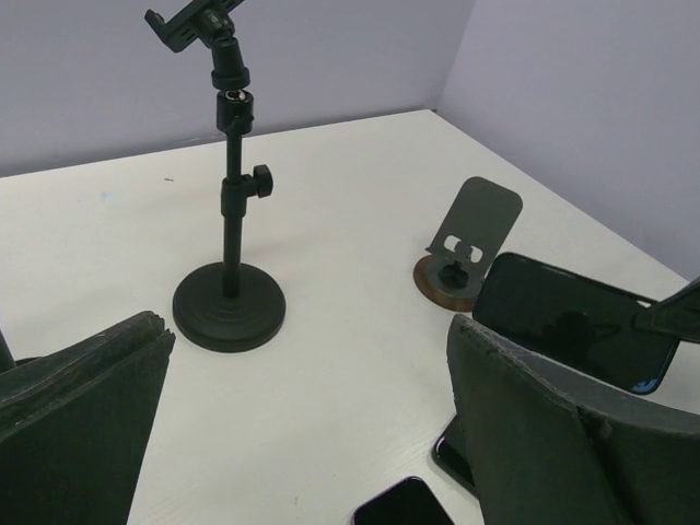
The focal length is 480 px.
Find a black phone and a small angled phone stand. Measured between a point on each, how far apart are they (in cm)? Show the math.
Black phone: at (451, 458), depth ≈ 39.9 cm
Small angled phone stand: at (451, 270), depth ≈ 56.8 cm
Offset in the image plane ≈ 16.4 cm
Depth offset = 56.8 - 39.9 = 16.9 cm
Distance = √(offset in the image plane² + depth offset²) = √(16.4² + 16.9²) = 23.5 cm
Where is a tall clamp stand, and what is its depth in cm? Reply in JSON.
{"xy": [228, 301], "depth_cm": 46.8}
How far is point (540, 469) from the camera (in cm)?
8.3
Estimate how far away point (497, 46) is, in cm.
85.3
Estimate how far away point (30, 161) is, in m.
0.60
